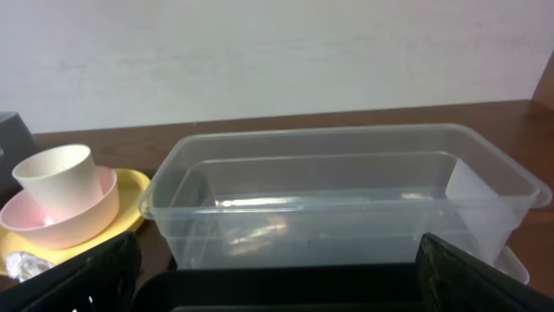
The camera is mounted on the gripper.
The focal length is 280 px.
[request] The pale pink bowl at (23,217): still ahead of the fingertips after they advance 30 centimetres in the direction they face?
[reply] no
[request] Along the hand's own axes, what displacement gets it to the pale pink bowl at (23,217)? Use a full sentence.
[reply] The TCP reaches the pale pink bowl at (23,217) after a tool-frame translation of 0.280 metres to the left, 0.121 metres down and 0.178 metres forward.
